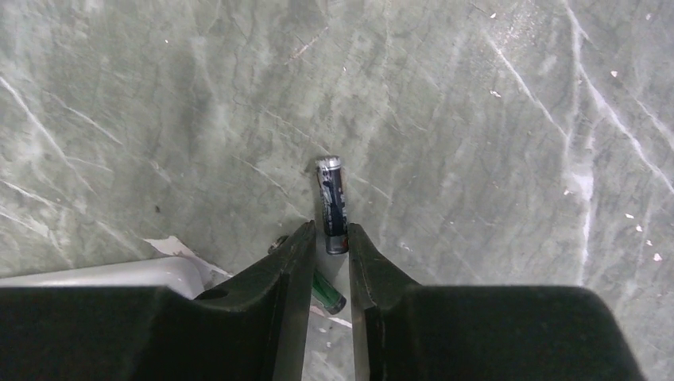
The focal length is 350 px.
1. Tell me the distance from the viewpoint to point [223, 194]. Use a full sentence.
The depth of point [223, 194] is 146 mm.
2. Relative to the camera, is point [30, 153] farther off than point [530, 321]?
yes
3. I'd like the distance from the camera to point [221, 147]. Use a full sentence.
The camera is separated from point [221, 147] by 140 mm.
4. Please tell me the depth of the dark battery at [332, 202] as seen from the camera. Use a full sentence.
The z-distance from the camera to the dark battery at [332, 202] is 145 mm.
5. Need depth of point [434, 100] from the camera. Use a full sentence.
Point [434, 100] sits 140 mm from the camera.
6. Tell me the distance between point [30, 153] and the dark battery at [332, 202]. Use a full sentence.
The distance separating point [30, 153] and the dark battery at [332, 202] is roughly 123 mm.
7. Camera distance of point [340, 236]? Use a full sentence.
Point [340, 236] has a depth from the camera of 149 mm.
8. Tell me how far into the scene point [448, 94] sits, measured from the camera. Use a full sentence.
From the lens, point [448, 94] is about 139 mm away.
